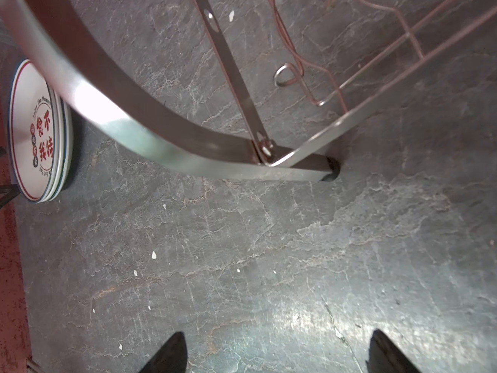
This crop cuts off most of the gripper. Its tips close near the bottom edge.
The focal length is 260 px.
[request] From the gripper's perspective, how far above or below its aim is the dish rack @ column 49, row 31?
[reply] up by 95 mm
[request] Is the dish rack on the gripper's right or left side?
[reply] left
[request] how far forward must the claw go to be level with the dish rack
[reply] 6 mm
